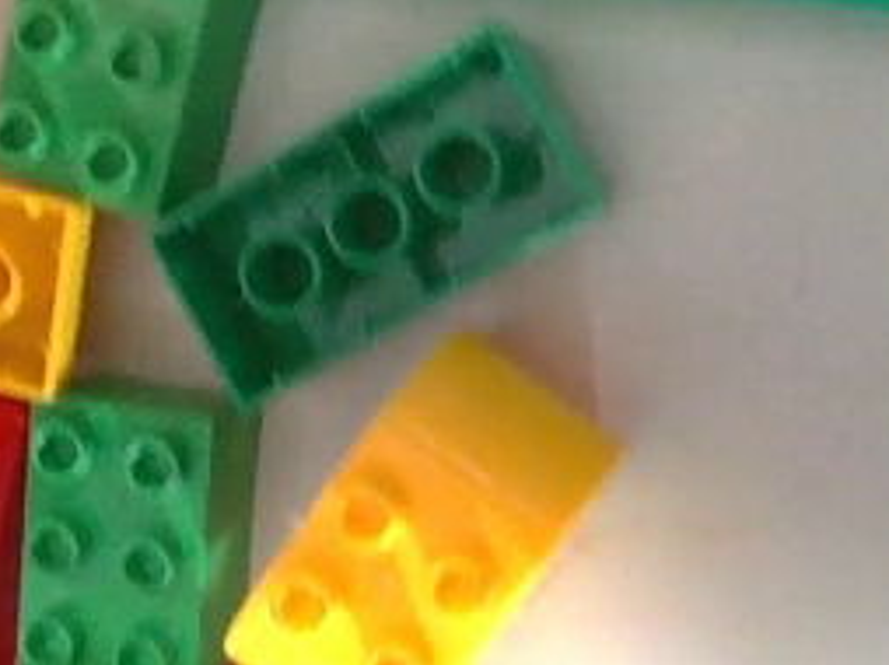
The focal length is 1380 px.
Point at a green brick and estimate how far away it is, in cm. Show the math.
Position in the image: (131, 29)
Endpoints: (8, 39), (236, 92)
Size in the image = √((236 - 8)² + (92 - 39)²) = 234 px
True size ≈ 3.5 cm
Distance = focal length · true size / size in the image = 1380 · 3.5 / 234 = 20.6 cm
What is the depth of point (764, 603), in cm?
22.1
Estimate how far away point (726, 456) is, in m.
0.220
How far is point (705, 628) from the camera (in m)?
0.223
